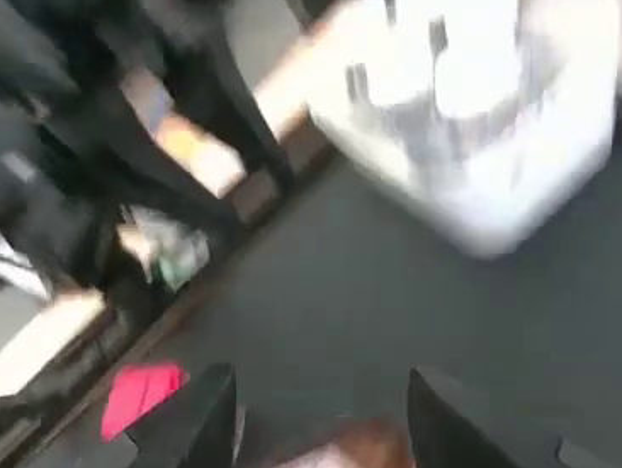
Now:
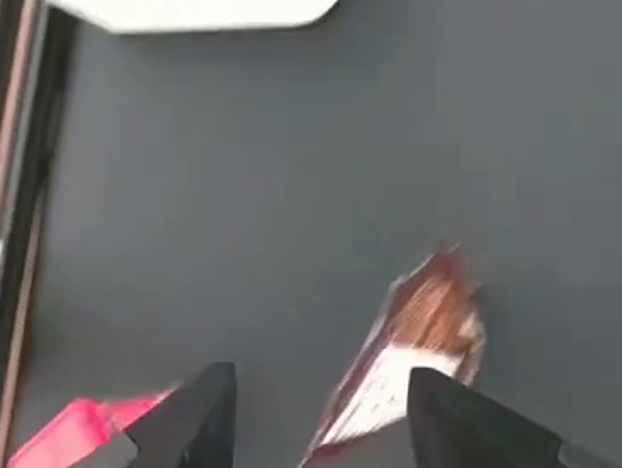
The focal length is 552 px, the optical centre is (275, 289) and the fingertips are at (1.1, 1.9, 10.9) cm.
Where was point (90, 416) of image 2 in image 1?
[177, 381]
